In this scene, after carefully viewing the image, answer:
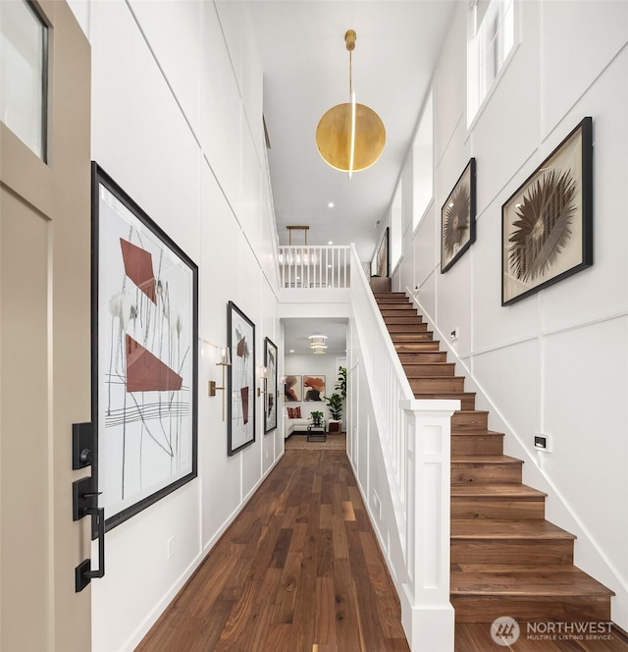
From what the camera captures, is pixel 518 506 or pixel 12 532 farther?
pixel 518 506

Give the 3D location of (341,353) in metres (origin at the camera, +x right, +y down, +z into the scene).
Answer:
(0.96, 0.96, 14.95)

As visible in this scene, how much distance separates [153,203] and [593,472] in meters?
2.78

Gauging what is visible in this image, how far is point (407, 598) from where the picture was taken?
7.20ft

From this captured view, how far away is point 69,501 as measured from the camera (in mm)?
1043

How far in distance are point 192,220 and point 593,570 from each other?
3.11 meters

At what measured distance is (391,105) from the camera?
6891 mm

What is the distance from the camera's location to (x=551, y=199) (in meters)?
2.92

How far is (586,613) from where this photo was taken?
7.25ft

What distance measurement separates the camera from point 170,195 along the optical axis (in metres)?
2.49

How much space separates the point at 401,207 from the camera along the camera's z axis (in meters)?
8.85

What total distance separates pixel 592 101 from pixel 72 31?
269cm

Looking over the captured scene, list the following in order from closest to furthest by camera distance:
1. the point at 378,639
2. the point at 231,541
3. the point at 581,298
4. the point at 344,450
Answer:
1. the point at 378,639
2. the point at 581,298
3. the point at 231,541
4. the point at 344,450

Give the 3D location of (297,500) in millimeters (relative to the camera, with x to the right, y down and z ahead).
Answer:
(-181, 1945, 4883)

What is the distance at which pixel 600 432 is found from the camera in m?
2.37

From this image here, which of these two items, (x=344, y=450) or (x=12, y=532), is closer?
(x=12, y=532)

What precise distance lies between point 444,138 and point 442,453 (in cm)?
471

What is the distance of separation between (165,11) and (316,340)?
8116mm

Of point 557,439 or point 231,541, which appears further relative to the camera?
point 231,541

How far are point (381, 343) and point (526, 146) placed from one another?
185cm

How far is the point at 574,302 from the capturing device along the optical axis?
2.65 meters

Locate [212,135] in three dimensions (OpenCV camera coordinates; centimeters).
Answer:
(-78, -147, 337)

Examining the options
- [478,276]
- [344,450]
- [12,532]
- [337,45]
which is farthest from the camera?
[344,450]
